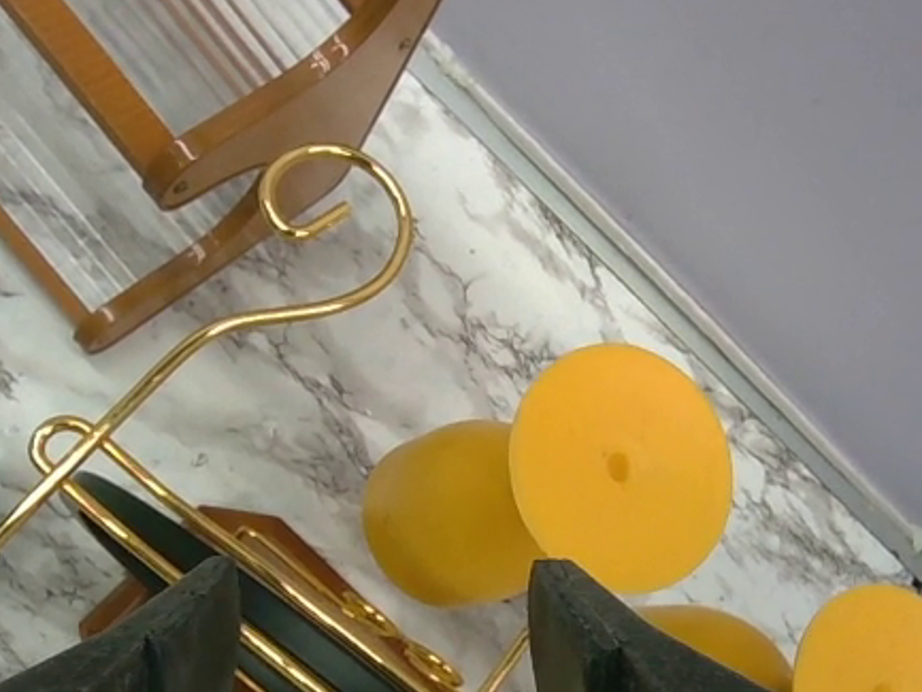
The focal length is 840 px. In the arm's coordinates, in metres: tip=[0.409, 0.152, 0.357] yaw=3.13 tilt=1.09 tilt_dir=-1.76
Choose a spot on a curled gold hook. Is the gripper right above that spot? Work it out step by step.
Curled gold hook: pixel (280, 316)
Going straight down, the gripper lands at: (308, 588)
Offset right in the picture ≈ -0.006 m
Offset up in the picture ≈ 0.077 m
Picture right, in the arm's axes = (cos(yaw), sin(yaw)) = (cos(3.13), sin(3.13)) = (-1.000, 0.012)
Picture up, in the arm's axes = (-sin(yaw), cos(yaw)) = (-0.012, -1.000)
Move = offset right · picture right + offset up · picture up = -0.006 · (-1.000, 0.012) + 0.077 · (-0.012, -1.000) = (0.005, -0.077) m
Goal = tip + move = (0.409, 0.152) + (0.005, -0.077) = (0.414, 0.075) m
Length of the move = √(0.005² + (-0.077)²) = 0.077 m
Lined up (within 0.02 m)? 0.077 ≥ 0.02, so no
